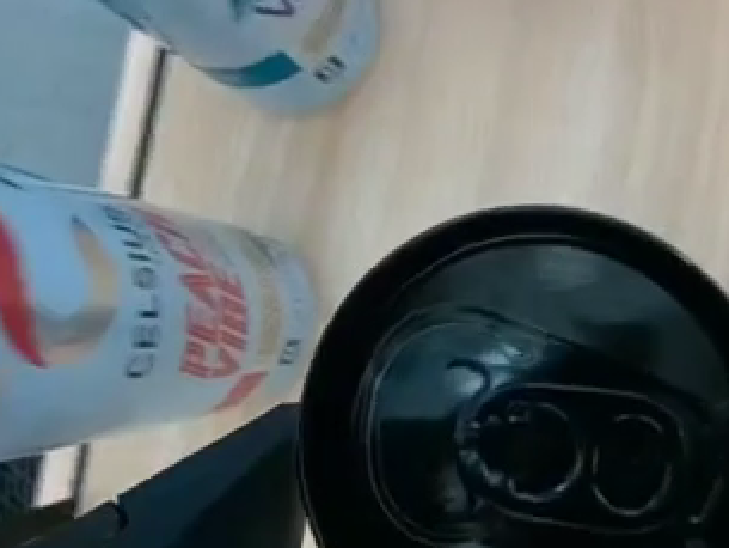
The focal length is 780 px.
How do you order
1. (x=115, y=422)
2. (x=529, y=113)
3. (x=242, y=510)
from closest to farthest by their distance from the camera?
(x=242, y=510), (x=115, y=422), (x=529, y=113)

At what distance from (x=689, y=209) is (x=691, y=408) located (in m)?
0.142

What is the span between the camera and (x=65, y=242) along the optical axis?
0.482 ft

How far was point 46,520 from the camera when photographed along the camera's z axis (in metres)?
0.274

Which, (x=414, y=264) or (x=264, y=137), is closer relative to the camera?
(x=414, y=264)

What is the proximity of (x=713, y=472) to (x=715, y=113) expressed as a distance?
0.160 m

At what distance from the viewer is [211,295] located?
7.52 inches

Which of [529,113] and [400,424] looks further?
[529,113]

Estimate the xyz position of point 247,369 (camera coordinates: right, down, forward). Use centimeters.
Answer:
(-3.1, 2.6, 21.6)

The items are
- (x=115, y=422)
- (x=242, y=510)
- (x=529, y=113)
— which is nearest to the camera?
(x=242, y=510)

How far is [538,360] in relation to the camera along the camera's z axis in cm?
9.4

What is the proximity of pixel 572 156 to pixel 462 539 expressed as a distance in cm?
16.1

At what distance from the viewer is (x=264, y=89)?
0.234 m

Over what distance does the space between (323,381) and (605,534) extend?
1.56 inches

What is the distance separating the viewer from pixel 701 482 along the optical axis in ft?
0.290

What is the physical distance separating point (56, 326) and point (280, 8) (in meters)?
0.103

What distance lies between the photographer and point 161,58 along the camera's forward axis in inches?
11.59

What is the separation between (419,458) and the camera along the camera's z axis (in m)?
0.095

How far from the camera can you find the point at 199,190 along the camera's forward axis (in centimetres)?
26.6

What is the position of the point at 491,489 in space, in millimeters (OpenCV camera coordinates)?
(16, 26, 92)

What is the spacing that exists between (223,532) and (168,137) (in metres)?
0.216

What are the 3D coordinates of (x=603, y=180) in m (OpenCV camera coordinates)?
(0.072, -0.028, 0.225)
